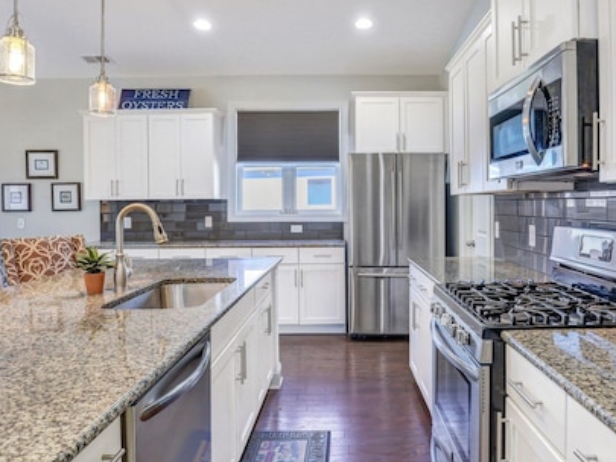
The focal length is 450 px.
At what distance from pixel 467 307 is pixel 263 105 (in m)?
3.65

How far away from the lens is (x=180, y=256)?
173 inches

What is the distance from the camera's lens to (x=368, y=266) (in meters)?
4.10

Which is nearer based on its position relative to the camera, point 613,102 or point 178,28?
point 613,102

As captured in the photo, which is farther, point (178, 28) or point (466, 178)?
point (178, 28)

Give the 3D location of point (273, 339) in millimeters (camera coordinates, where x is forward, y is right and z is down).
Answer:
(3003, -216, 703)

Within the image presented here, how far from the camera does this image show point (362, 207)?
13.3ft

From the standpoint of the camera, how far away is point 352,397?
294 centimetres

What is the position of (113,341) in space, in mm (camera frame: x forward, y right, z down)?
(1330, -540, 306)

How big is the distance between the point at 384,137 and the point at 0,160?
4049 millimetres

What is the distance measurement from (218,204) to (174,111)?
3.36ft

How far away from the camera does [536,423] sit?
44.8 inches

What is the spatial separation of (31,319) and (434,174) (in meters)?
3.29

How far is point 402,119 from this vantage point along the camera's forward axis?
4.09 m

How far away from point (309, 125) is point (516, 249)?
8.82 feet

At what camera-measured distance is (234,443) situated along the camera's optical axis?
1.99 m

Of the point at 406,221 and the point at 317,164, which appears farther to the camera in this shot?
the point at 317,164

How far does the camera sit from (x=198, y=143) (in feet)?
14.7

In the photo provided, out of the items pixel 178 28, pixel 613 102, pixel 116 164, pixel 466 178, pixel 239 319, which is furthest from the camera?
pixel 116 164

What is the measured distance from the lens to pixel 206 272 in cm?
257

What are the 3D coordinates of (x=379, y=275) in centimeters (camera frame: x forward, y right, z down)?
(408, 66, 40)

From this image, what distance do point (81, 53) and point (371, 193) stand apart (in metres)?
3.06

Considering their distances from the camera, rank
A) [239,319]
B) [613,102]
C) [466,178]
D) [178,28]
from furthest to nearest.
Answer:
[178,28] → [466,178] → [239,319] → [613,102]
